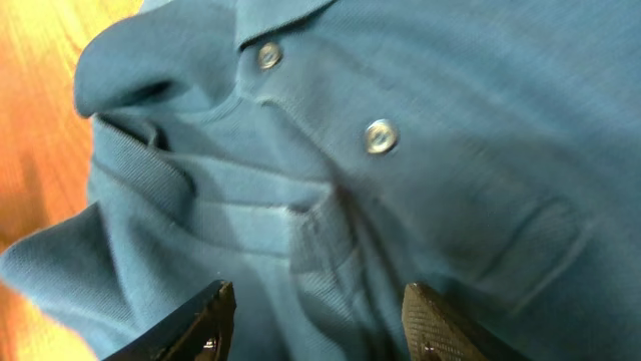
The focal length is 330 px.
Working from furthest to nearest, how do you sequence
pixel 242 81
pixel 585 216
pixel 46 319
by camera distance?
1. pixel 46 319
2. pixel 242 81
3. pixel 585 216

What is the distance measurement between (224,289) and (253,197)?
0.062 m

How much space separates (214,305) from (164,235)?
6.9 cm

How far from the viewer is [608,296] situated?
3.42 inches

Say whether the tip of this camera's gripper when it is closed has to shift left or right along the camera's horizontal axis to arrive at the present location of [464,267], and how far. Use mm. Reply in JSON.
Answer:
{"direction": "right", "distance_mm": 45}

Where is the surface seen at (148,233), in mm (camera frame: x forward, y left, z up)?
(134, 70, -22)

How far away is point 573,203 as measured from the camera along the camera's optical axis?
0.300 ft

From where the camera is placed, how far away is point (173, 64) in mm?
152

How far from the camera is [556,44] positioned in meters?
0.102

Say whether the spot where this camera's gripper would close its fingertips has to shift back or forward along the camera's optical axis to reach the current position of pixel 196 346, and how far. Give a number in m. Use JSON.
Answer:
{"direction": "back", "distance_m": 0.025}

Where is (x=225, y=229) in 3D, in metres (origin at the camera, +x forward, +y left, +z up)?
(0.145, 0.041, -0.022)

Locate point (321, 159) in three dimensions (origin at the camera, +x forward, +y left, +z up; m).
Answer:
(0.126, -0.001, 0.007)

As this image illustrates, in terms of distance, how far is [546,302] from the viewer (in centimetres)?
9.1

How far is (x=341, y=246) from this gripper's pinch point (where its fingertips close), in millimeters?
19

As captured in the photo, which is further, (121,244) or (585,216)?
(121,244)

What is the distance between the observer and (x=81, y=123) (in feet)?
0.764

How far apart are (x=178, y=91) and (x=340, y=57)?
0.087 m

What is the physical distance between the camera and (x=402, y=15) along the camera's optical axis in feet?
0.406

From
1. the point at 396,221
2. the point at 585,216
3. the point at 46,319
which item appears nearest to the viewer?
the point at 585,216

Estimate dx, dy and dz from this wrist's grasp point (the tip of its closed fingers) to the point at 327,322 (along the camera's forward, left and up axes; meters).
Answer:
(0.013, -0.003, -0.013)

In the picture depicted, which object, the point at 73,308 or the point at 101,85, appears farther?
the point at 101,85

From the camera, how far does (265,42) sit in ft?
0.462

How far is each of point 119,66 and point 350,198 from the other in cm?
12.9

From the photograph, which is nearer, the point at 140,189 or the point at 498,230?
the point at 498,230

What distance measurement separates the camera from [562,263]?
9.0 cm

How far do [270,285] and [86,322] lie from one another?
0.089m

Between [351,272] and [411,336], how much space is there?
2.6 cm
